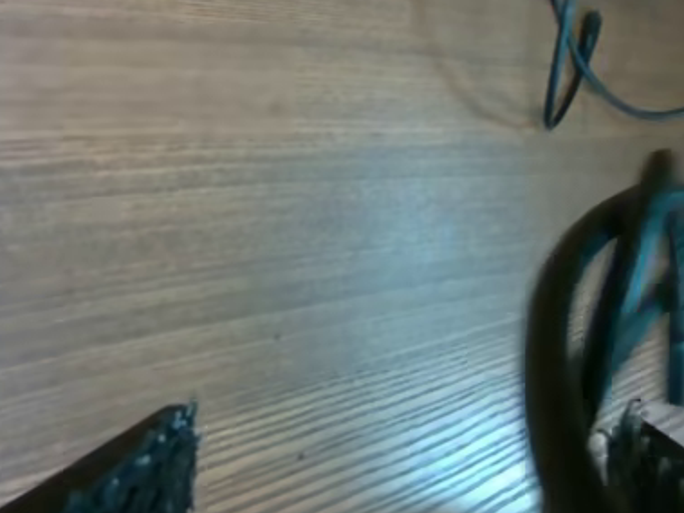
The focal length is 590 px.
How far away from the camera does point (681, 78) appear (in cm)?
46.3

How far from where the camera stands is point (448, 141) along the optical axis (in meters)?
0.350

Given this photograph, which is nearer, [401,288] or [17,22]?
[17,22]

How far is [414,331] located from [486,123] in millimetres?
139

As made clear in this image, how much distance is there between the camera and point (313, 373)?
0.317 m

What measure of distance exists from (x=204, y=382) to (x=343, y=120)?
0.495 ft

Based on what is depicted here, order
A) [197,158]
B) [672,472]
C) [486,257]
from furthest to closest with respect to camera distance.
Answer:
[486,257]
[197,158]
[672,472]

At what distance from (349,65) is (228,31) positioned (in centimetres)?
6.6

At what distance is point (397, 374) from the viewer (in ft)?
1.126

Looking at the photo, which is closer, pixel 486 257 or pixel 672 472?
pixel 672 472

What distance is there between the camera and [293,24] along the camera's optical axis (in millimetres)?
300

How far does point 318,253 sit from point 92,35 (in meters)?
0.143

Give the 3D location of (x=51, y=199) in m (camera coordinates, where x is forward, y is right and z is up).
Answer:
(0.256, -0.119, 0.024)

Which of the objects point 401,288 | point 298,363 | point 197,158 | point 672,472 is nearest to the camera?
point 672,472

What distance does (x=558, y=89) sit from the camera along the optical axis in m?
0.393

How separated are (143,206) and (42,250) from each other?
4.3cm

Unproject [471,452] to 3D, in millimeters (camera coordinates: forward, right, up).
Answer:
(375, 85, -126)

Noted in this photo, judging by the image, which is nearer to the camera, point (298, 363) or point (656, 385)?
point (298, 363)

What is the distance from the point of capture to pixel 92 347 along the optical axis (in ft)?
0.875

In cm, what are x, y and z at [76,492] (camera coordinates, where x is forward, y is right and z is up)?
(7.0, -2.9, -2.6)

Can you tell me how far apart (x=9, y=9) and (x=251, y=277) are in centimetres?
14.9

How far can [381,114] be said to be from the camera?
0.327 metres

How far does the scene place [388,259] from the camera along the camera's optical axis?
33.6 cm
